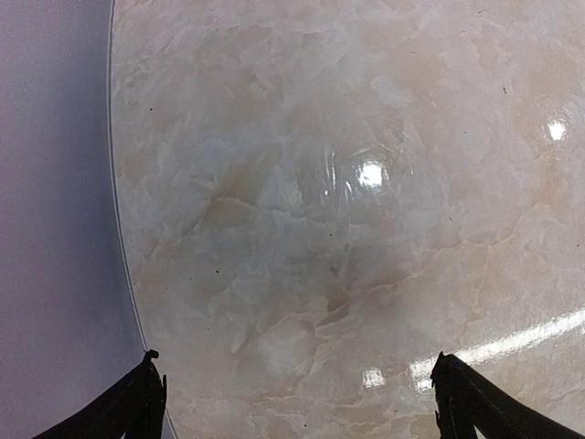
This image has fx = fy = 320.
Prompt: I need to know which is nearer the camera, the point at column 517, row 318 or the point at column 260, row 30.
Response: The point at column 517, row 318.

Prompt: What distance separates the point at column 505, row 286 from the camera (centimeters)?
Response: Approximately 15.3 cm.

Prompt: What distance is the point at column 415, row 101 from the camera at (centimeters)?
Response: Approximately 16.8 cm.

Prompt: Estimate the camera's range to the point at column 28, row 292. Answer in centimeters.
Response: Approximately 15.6 cm.

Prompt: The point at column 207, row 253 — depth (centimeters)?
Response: Approximately 19.5 cm.

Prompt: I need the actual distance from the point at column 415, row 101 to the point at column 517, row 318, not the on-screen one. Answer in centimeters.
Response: Approximately 14.0 cm.

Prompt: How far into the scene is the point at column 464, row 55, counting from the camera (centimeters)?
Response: Approximately 16.0 cm.

